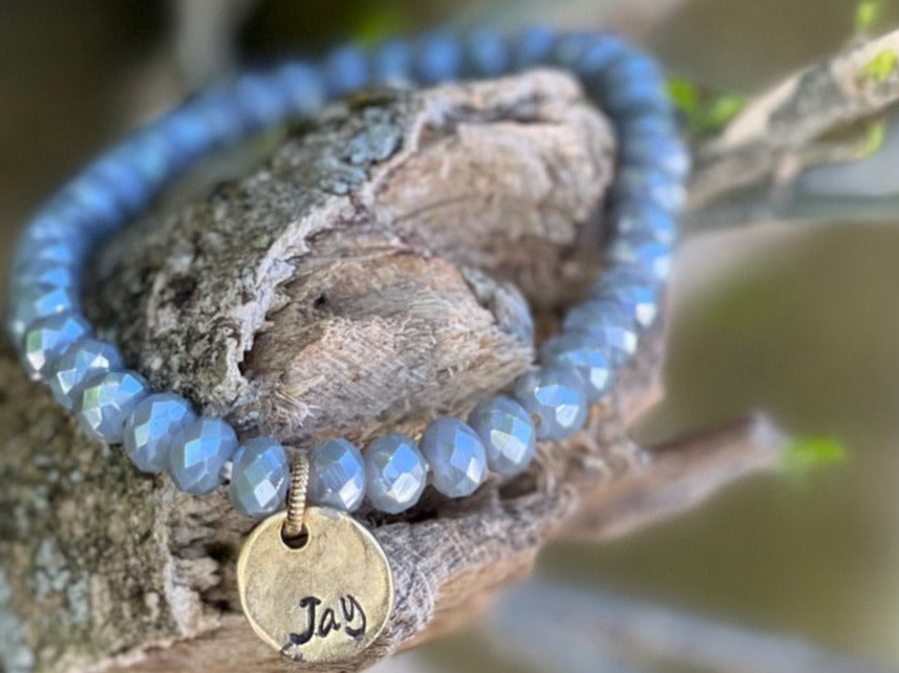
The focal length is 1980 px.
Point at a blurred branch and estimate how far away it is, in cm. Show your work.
Location: (675, 478)
Opposite edges: (558, 536), (778, 431)
Size in the image = sqrt((778 - 558)**2 + (536 - 431)**2) = 244 px
Physical size ~ 2.4 cm
Depth = focal length * physical size / size in the image = 1980 * 2.4 / 244 = 19.5 cm
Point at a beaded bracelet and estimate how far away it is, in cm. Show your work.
Location: (389, 477)
Opposite edges: (130, 456), (680, 133)
Size in the image = sqrt((680 - 130)**2 + (456 - 133)**2) = 638 px
Physical size ~ 5.6 cm
Depth = focal length * physical size / size in the image = 1980 * 5.6 / 638 = 17.4 cm
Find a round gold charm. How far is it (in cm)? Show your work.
Location: (316, 586)
Opposite edges: (240, 552), (387, 620)
Size in the image = sqrt((387 - 240)**2 + (620 - 552)**2) = 162 px
Physical size ~ 1.3 cm
Depth = focal length * physical size / size in the image = 1980 * 1.3 / 162 = 15.9 cm
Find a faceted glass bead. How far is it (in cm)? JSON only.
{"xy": [454, 457], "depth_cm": 16.7}
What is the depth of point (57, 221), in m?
0.191
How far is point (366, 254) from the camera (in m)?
0.176
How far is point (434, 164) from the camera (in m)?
0.182
